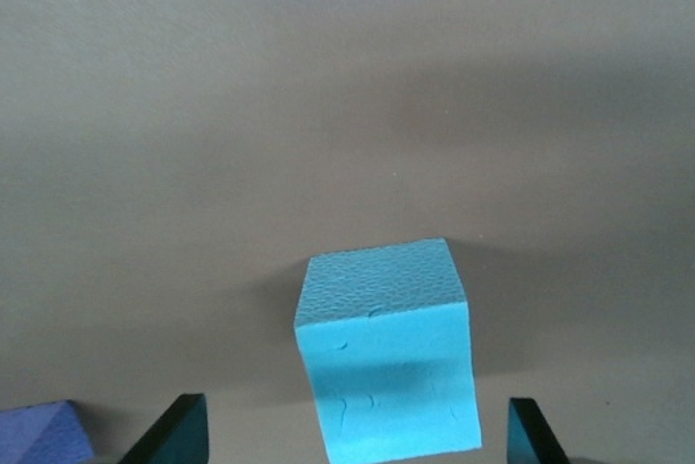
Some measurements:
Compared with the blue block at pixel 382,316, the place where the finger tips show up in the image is lower.
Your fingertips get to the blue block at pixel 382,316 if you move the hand 0.7 centimetres right, 2.7 centimetres up and 1.1 centimetres forward.
